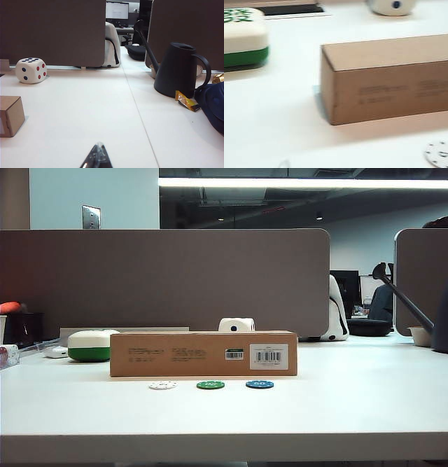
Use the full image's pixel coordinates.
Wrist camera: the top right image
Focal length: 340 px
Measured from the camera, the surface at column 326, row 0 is 70.3 centimeters away.
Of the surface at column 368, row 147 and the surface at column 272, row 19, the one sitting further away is the surface at column 272, row 19.
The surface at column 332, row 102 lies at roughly 35.4 centimeters from the camera.
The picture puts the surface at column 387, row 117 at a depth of 38.2 centimeters.
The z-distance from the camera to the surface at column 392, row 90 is 36.4 centimeters.
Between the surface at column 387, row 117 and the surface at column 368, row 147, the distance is 5.3 centimeters.
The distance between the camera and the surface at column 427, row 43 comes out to 39.5 centimeters.
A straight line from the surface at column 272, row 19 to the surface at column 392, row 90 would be 32.3 centimeters long.
